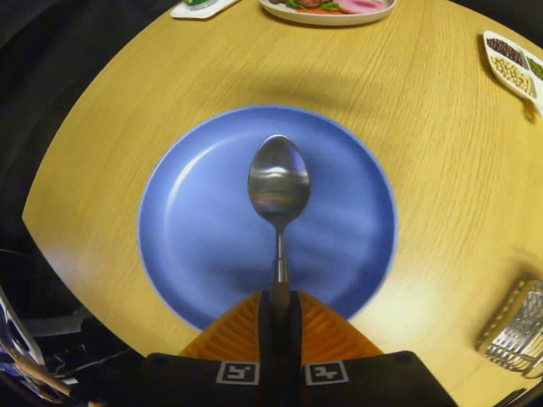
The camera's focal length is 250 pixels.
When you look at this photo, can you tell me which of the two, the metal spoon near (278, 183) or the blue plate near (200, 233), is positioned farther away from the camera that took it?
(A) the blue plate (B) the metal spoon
A
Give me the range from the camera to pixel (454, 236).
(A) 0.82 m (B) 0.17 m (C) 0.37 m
B
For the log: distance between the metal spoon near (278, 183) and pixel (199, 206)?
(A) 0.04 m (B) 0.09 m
B
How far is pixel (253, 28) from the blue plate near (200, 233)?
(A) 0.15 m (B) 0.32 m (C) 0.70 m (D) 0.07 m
B
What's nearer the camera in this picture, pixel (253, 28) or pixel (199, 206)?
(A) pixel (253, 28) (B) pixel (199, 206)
B
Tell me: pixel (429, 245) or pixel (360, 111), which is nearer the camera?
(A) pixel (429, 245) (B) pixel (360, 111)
A
